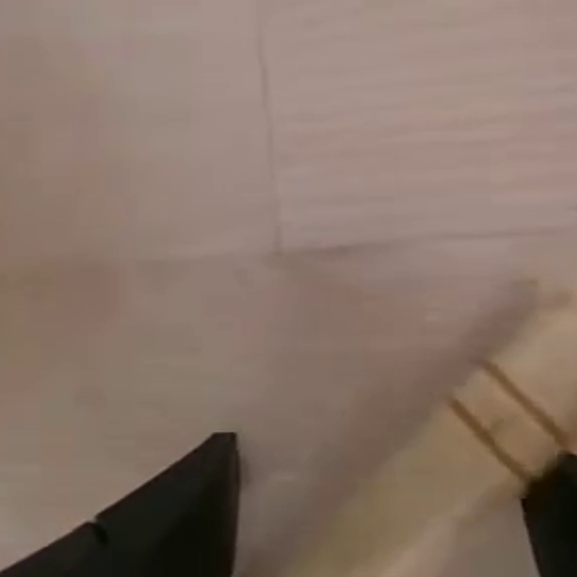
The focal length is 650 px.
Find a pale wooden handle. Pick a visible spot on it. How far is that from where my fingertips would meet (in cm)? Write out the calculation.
Where the fingertips would meet: pixel (390, 470), depth ~ 10.9 cm
Pale wooden handle: pixel (493, 439), depth ~ 8.9 cm
Forward = object depth - fingertip depth = 8.9 - 10.9 = -2.0 cm
Right of the fingertips ~ 1.2 cm
Down from the fingertips ~ -0.8 cm
Straight-line distance = sqrt(forward**2 + right**2 + down**2) = sqrt((-2.0)**2 + 1.2**2 + (-0.8)**2) = 2.5 cm
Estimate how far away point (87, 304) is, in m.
0.104
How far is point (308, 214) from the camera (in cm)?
10.3
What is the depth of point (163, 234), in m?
0.104
